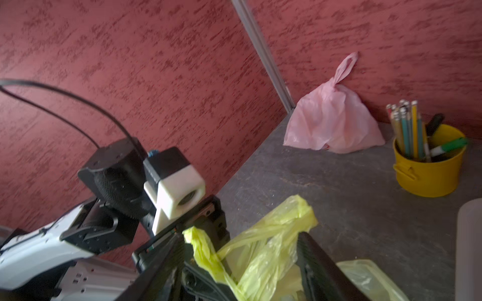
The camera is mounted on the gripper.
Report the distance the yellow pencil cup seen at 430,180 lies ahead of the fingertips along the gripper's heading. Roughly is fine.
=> 8 in
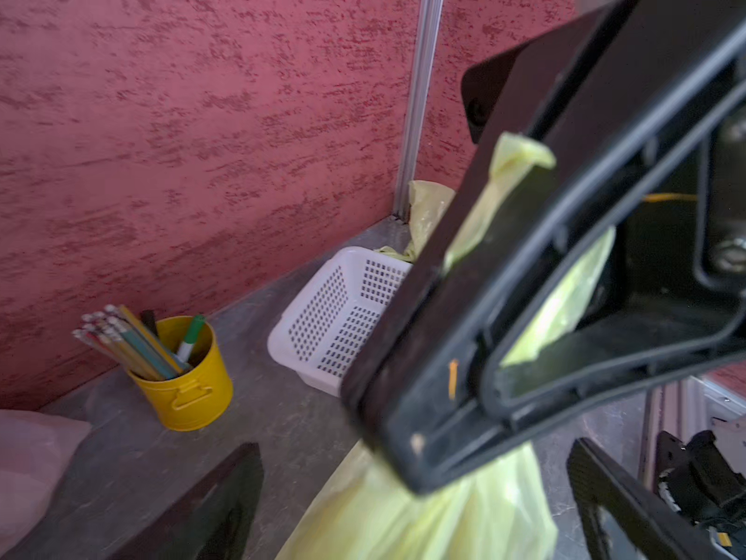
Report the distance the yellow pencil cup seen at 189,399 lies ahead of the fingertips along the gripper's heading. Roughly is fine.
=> 9 in
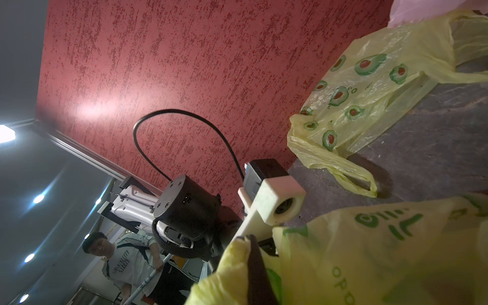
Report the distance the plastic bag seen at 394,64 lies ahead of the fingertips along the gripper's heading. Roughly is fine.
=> 12 in
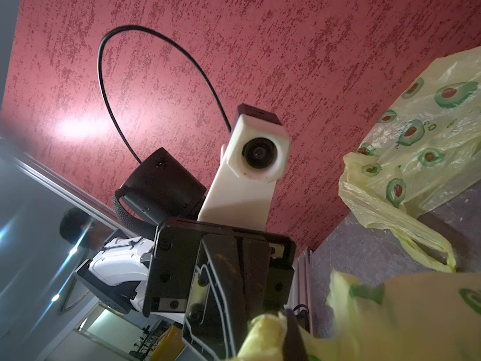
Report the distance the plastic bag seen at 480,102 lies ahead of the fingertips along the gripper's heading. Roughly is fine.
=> 12 in
